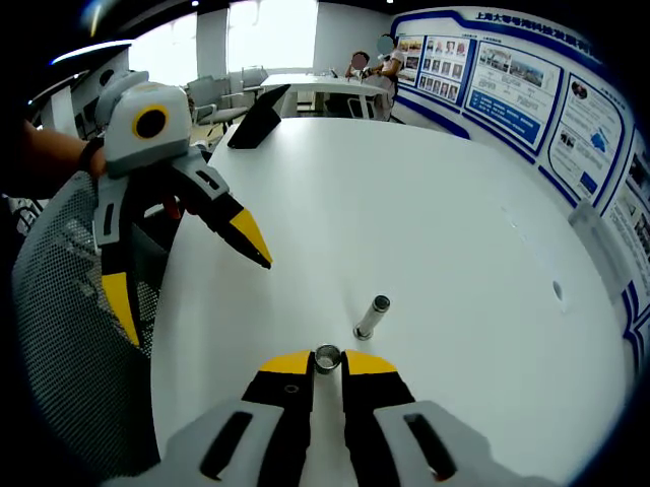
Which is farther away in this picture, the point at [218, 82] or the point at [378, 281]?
The farther one is the point at [218, 82].
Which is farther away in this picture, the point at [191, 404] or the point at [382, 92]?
The farther one is the point at [382, 92].
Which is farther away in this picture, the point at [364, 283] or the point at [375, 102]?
The farther one is the point at [375, 102].
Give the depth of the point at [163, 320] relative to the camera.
Roughly 15.9 cm from the viewpoint.
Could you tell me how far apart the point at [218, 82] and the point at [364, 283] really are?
That's roughly 431.8 cm.
